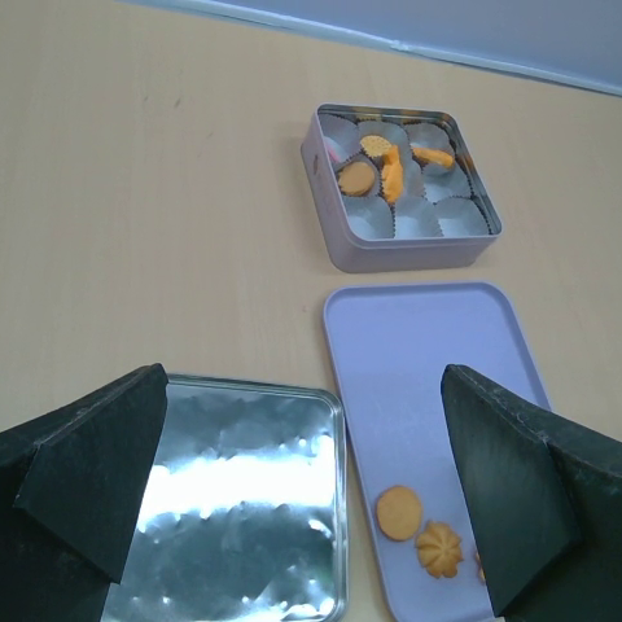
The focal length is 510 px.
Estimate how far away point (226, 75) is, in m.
0.59
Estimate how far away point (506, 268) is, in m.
0.59
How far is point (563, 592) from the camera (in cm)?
8.0
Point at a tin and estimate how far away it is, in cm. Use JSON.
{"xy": [411, 255], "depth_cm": 51.7}
